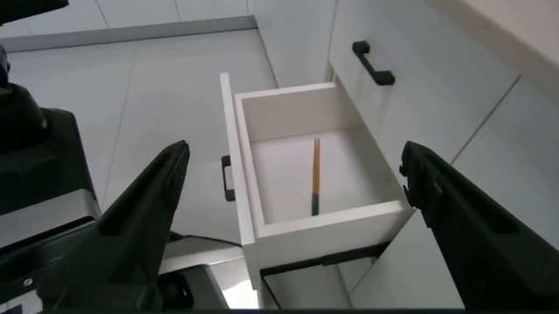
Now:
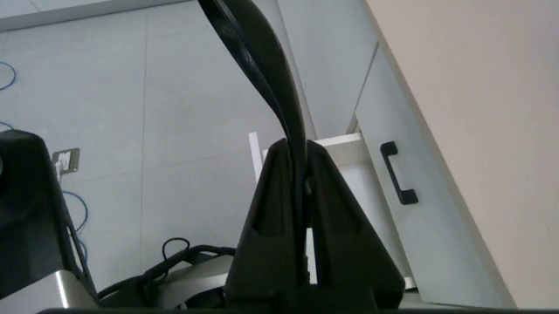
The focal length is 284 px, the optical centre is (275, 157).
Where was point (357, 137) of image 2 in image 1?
[334, 84]
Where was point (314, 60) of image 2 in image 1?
[292, 56]
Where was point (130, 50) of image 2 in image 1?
[116, 71]
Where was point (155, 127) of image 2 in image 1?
[129, 135]
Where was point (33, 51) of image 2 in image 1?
[17, 72]
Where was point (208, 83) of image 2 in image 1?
[189, 98]
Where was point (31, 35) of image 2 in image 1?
[19, 60]
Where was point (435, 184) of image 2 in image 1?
[409, 30]
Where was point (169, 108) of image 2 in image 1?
[146, 119]
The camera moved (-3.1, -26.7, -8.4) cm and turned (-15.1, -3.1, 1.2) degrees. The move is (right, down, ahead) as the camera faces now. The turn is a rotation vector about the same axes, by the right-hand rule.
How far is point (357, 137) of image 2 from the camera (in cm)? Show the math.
Same point in image 1: (334, 84)
Lens distortion: small
With the camera's turn undone = (334, 84) rotated by (15.1, 3.1, -1.2) degrees = (355, -7)
Disparity in y = -7 − 137 = -144 px
Pixels from centre = -7 − 157 = -164 px
Depth = (focal length × move down − pixels from centre × move ahead) / disparity = (284 × (-26.7) − (-164) × (-8.4)) / (-144) = (-7582.8 − 1377.6) / (-144) = -8960.4 / (-144) = 62.2 cm
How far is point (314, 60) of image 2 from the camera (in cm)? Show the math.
Same point in image 1: (292, 56)
Lens distortion: small
With the camera's turn undone = (292, 56) rotated by (15.1, 3.1, -1.2) degrees = (308, -41)
Disparity in y = -41 − 60 = -101 px
Pixels from centre = -41 − 157 = -198 px
Depth = (focal length × move down − pixels from centre × move ahead) / disparity = (284 × (-26.7) − (-198) × (-8.4)) / (-101) = (-7582.8 − 1663.2) / (-101) = -9246 / (-101) = 91.5 cm
